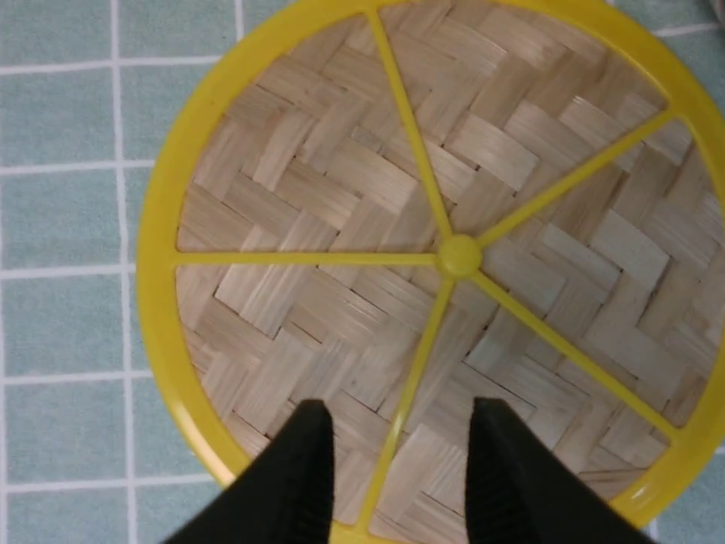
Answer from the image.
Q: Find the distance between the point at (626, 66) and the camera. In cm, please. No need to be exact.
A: 23
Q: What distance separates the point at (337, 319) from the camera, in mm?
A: 220
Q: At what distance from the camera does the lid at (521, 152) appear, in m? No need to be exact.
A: 0.22
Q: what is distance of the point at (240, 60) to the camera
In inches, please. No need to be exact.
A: 10
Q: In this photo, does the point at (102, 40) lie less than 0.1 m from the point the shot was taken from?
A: no
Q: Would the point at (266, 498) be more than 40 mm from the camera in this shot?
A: yes
